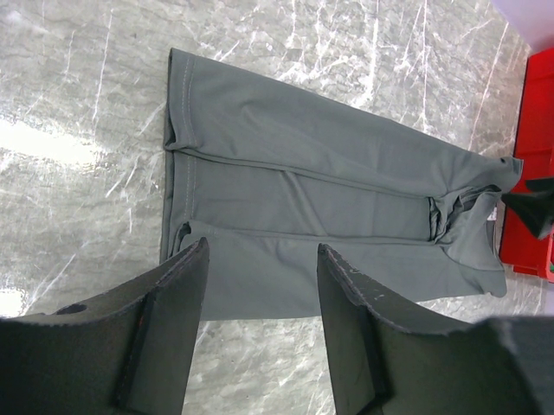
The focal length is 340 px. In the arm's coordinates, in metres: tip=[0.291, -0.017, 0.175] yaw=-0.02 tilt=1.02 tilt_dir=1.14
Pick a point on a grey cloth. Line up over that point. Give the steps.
Grey cloth: at (280, 170)
Where the gripper would land: (164, 232)
Offset right in the picture ≈ 0.113 m
Offset up in the picture ≈ 0.060 m
Picture right, in the arm's axes = (cos(yaw), sin(yaw)) = (cos(-0.02), sin(-0.02)) = (1.000, -0.020)
Picture up, in the arm's axes = (-sin(yaw), cos(yaw)) = (0.020, 1.000)
Move = offset right · picture right + offset up · picture up = 0.113 · (1.000, -0.020) + 0.060 · (0.020, 1.000) = (0.114, 0.058) m
Goal = tip + move = (0.291, -0.017) + (0.114, 0.058) = (0.405, 0.041) m
Distance to move = √(0.114² + 0.058²) = 0.128 m
Lined up before the move (within 0.02 m)? 0.128 ≥ 0.02, so no
